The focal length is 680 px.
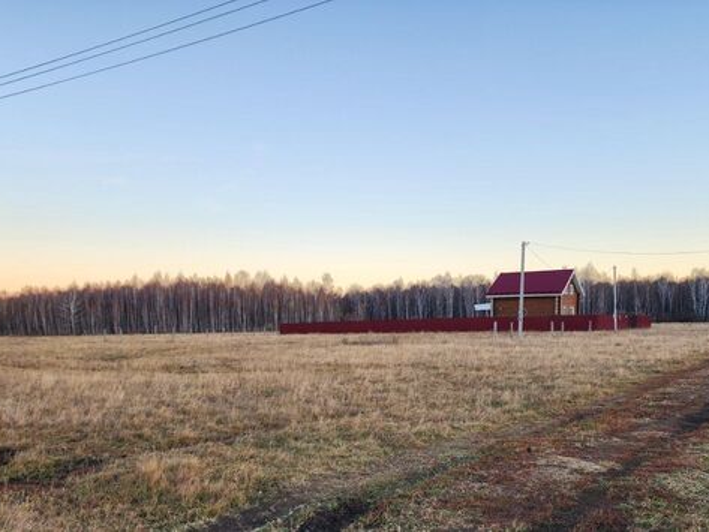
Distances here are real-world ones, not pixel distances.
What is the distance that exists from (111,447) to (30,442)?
1499 millimetres

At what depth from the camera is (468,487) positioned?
25.7 ft

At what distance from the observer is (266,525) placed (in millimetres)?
6678

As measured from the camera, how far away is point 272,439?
1088 centimetres

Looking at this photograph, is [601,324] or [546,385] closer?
[546,385]

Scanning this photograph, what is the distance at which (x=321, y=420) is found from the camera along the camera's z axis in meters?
12.4

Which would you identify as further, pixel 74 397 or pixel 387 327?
pixel 387 327

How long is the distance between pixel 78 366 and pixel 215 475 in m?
20.6

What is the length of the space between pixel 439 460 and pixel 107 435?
5.91 m

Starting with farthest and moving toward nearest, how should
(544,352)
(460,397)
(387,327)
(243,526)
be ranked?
(387,327)
(544,352)
(460,397)
(243,526)

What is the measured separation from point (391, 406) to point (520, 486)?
6280 mm

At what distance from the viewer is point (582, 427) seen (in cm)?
1150

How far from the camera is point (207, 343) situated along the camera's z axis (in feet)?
149

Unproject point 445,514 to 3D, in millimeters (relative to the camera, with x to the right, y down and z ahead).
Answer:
(924, 2516, 6828)

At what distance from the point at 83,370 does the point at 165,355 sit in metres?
8.55

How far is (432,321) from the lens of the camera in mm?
54326

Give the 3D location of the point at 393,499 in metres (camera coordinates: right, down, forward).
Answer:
(0.42, 2.55, 7.36)

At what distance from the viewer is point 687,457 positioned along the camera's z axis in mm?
9120

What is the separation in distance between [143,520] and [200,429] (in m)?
5.29

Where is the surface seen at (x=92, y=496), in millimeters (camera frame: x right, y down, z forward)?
(-2990, 2634, 7738)

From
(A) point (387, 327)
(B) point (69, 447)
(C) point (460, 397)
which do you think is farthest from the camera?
(A) point (387, 327)

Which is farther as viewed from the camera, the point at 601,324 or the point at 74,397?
the point at 601,324

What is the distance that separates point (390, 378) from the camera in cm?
1929
